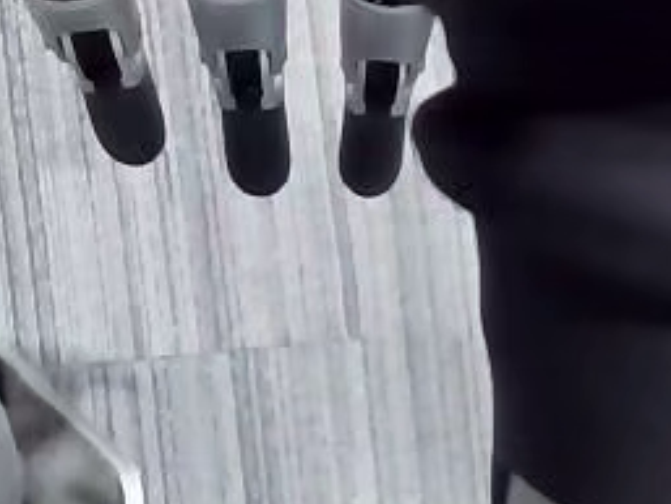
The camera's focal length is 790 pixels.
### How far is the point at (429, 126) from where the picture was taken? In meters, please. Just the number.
0.069

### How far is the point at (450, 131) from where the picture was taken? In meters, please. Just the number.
0.065

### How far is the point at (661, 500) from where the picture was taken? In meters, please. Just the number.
0.066

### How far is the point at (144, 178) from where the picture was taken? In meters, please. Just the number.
0.431

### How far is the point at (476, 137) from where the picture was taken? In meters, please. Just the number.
0.062

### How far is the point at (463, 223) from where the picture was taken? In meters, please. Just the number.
0.517

